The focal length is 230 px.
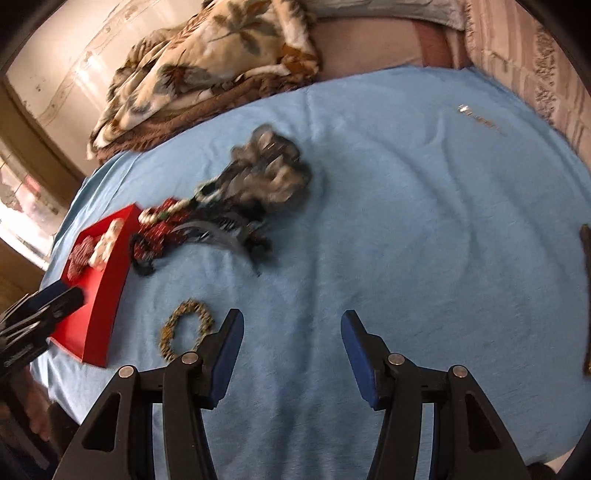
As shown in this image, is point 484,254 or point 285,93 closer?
point 484,254

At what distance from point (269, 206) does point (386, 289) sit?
4.60 inches

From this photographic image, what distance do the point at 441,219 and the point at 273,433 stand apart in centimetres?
20.4

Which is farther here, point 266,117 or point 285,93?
point 285,93

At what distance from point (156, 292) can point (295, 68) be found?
0.484 metres

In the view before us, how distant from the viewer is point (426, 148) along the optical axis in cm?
19.6

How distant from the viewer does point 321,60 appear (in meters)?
0.355

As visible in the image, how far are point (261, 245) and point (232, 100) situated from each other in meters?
0.429

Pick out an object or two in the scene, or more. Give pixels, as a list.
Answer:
- dark flat strip (588, 255)
- leopard tie (187, 329)

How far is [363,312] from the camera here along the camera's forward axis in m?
0.144

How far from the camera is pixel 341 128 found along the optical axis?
25.5 centimetres

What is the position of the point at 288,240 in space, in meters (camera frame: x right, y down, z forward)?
(-0.003, -0.012, 0.195)

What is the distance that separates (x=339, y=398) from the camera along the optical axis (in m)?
0.119

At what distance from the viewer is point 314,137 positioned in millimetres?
260

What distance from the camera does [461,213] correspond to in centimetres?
14.9

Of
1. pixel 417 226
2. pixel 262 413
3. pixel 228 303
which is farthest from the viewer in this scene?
pixel 228 303

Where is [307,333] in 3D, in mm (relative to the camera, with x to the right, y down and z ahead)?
(11, 55, 149)

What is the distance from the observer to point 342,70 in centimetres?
37.0
